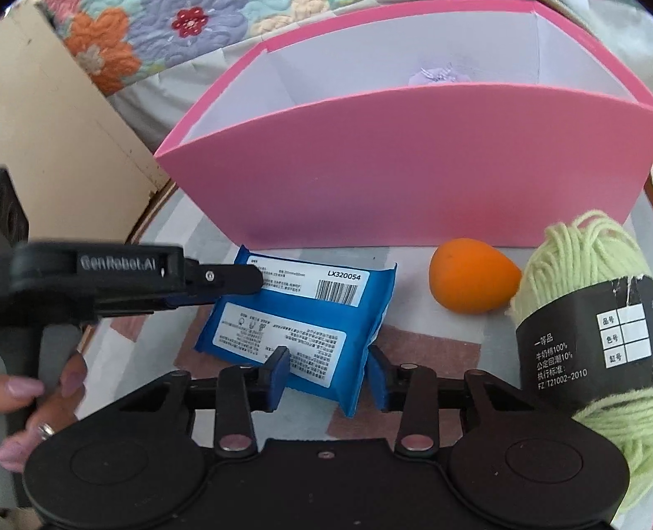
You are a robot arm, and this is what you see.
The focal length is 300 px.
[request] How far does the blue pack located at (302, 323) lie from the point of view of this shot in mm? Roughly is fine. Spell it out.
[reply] One hundred sixty-six millimetres
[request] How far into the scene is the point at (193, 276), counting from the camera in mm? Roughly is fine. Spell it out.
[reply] One hundred thirty-seven millimetres
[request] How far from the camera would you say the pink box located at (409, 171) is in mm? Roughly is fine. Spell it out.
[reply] One hundred thirty-nine millimetres
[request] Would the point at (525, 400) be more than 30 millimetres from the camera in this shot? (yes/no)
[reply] Yes
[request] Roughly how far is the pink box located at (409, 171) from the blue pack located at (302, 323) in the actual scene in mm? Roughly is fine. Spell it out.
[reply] Ninety-seven millimetres
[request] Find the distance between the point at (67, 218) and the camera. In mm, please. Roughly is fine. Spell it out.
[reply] Two hundred sixty-six millimetres
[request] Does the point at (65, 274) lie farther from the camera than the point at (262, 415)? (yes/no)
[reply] No
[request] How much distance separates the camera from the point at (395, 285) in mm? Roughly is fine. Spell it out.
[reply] One hundred eighty-four millimetres
